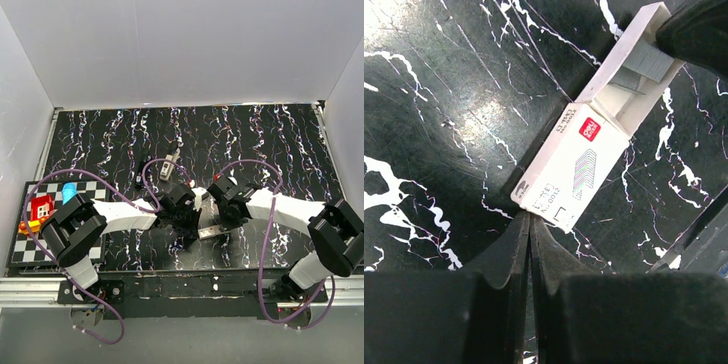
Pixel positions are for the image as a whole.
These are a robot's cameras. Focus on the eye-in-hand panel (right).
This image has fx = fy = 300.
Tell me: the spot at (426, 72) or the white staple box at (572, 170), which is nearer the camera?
The spot at (426, 72).
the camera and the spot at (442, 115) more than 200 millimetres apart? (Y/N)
N.
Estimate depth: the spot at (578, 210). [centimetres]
Roughly 14 centimetres.
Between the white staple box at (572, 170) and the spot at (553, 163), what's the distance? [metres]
Roughly 0.01 metres.
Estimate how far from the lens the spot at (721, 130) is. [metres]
Roughly 0.20 metres.
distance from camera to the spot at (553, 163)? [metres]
Roughly 0.13 metres.
